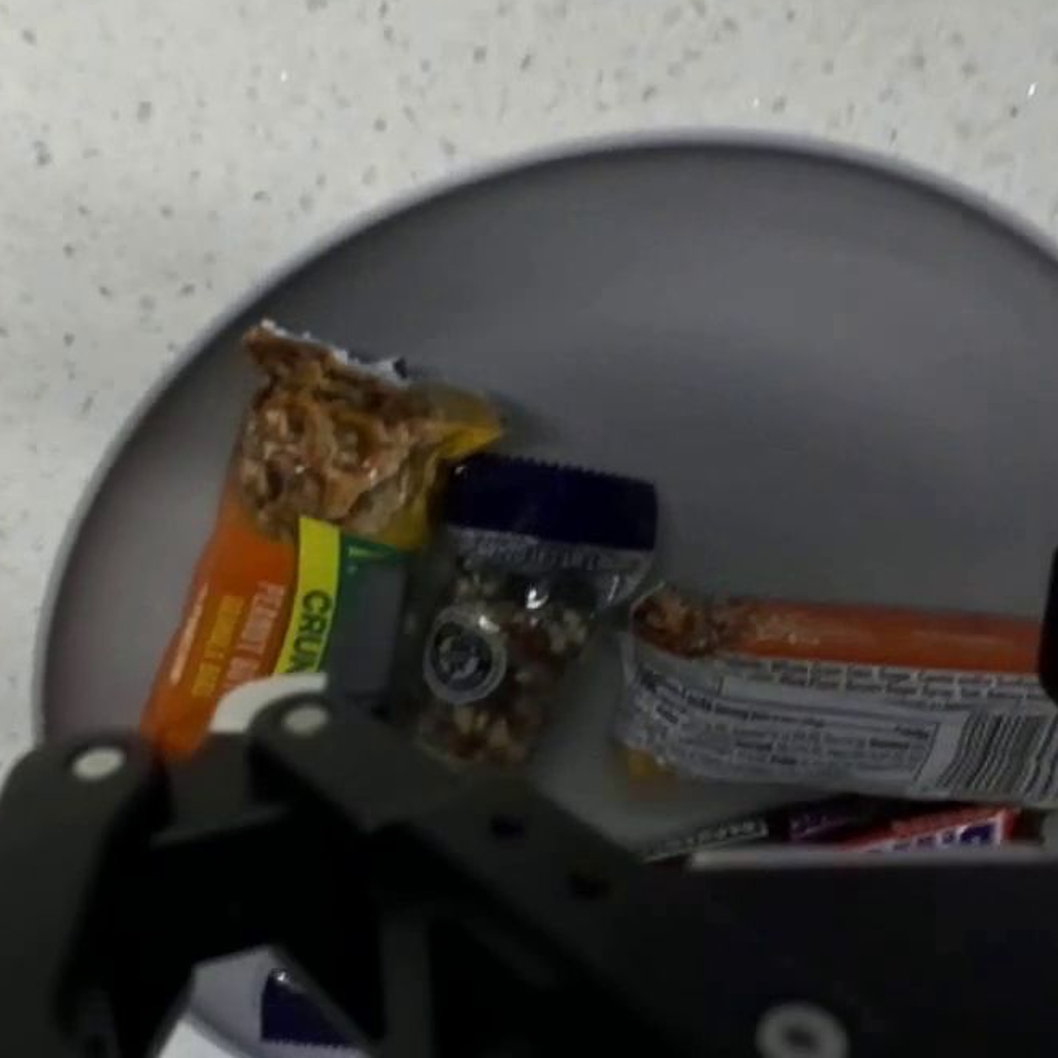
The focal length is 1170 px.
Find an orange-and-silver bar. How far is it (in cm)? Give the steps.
Position in the image: (851, 705)
Opposite edges: (843, 790), (859, 608)
Span in pixels = √((859 − 843)² + (790 − 608)²) = 183 px
Actual span ≈ 4.0 cm
Depth = focal length × actual span / span in pixels = 1170 × 4.0 / 183 = 25.6 cm
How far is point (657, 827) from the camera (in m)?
0.291
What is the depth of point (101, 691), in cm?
25.0
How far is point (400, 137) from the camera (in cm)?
22.0
